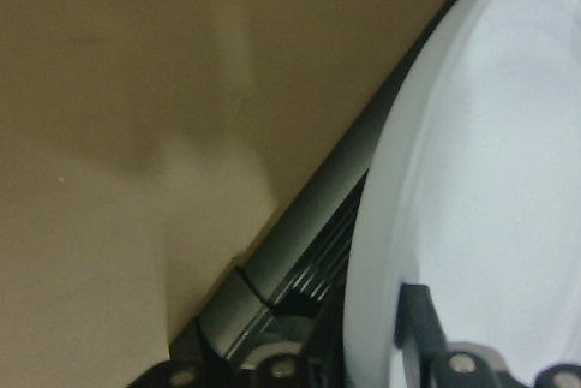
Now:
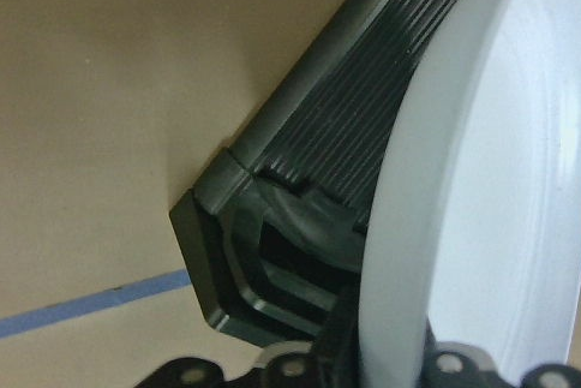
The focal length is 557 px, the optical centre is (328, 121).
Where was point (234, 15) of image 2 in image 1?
[247, 109]
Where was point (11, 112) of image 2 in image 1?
out of view
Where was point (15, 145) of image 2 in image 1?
out of view
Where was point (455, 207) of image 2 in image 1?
hidden
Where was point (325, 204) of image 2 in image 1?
hidden
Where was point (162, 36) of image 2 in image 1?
[157, 142]
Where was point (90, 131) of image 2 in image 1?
[67, 263]
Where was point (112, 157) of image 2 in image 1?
[96, 291]
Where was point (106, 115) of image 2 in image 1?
[86, 243]
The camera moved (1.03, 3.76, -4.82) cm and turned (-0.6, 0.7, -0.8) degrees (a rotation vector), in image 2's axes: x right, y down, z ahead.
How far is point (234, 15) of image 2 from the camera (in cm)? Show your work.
Match in image 1: (247, 109)
Lens distortion: small
Corrected for the turn = (247, 109) rotated by (0.6, -0.7, 0.8) degrees = (240, 102)
Parallax in y = 102 - 15 = 87 px
Pixels from centre = 102 - 121 = -19 px
Depth = (focal length * move down - pixels from centre * move ahead) / parallax = (557 * 3.76 - (-19) * (-4.82)) / 87 = (2094.32 - 91.58) / 87 = 2002.74 / 87 = 23.0 cm
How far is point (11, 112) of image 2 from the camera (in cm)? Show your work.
Match in image 1: out of view, so can't triangulate
Estimated depth: about 20.8 cm
